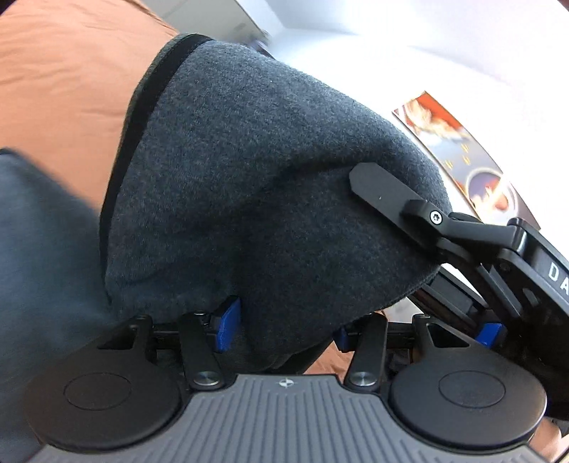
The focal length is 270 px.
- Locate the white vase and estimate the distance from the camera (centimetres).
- I can't spot any white vase.
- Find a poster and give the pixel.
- column 462, row 149
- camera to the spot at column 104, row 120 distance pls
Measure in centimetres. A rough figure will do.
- 30 cm
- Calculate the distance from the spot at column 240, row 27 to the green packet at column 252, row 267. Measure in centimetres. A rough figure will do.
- This image doesn't seem to have a green packet in it.
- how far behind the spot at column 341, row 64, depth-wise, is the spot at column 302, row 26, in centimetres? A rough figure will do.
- 45 cm
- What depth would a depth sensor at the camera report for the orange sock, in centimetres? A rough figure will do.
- I don't see an orange sock.
